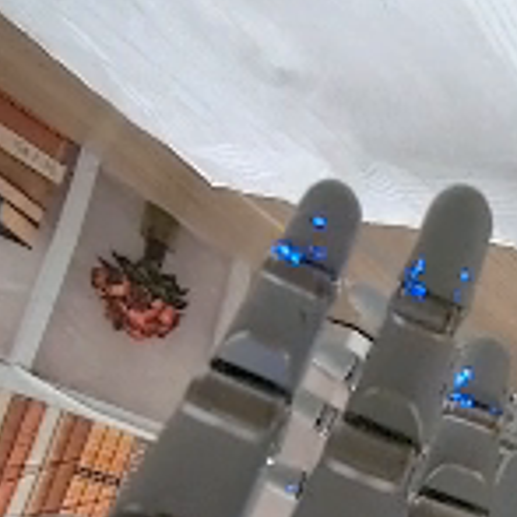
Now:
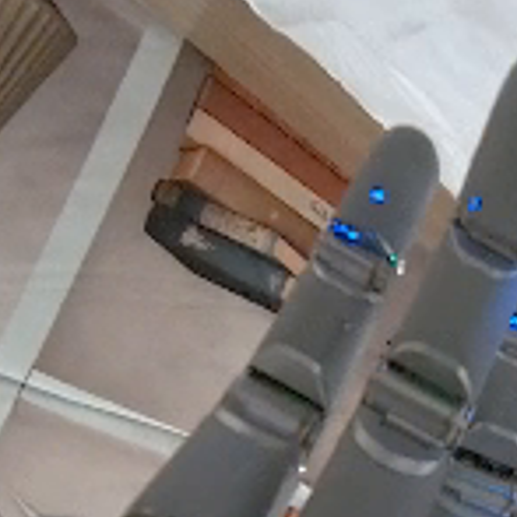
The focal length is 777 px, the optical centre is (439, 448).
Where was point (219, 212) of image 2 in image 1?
out of view
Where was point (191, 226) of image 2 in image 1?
out of view
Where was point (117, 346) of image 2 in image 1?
out of view
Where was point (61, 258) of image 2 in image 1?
out of view
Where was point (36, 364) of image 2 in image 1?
out of view
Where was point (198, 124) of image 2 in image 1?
out of view
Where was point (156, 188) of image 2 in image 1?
out of view
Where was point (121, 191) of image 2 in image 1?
out of view
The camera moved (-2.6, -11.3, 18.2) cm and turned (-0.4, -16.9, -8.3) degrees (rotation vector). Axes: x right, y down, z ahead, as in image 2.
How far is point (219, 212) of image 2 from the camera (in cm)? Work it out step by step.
In image 1: out of view, so can't triangulate
Depth ≈ 44.2 cm
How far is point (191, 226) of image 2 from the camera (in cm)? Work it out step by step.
In image 1: out of view, so can't triangulate
Depth ≈ 43.6 cm
